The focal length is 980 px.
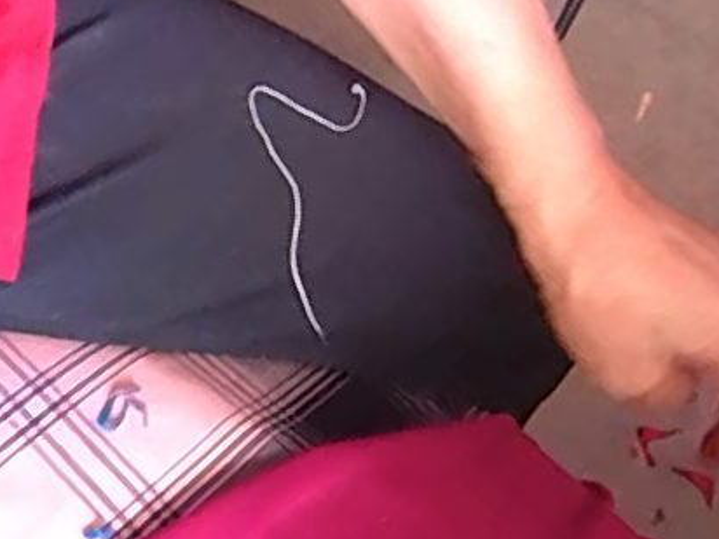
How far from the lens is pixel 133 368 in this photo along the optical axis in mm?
412

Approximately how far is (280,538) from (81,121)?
0.182 metres

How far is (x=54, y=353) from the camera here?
1.347ft

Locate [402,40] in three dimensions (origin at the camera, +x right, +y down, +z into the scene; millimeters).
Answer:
(13, -80, 348)

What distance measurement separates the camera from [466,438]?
17.54 inches

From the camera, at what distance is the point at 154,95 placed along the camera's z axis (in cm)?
39.1

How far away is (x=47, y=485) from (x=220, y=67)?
18.7 centimetres

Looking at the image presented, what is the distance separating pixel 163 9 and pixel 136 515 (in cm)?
21.2

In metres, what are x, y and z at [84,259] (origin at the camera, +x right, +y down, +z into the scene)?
(-0.111, -0.004, 0.381)

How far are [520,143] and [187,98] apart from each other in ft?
0.454

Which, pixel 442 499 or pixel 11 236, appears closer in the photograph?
pixel 11 236

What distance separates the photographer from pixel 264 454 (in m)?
0.403

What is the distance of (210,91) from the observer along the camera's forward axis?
0.403 meters

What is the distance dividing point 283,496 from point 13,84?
195mm

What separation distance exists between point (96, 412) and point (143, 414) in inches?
0.78

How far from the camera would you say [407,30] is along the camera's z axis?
0.344m

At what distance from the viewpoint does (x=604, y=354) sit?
0.368 m

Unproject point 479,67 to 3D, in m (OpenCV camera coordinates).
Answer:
(0.037, -0.067, 0.336)

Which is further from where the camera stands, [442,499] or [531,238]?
[442,499]

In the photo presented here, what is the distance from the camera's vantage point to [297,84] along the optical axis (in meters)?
0.425
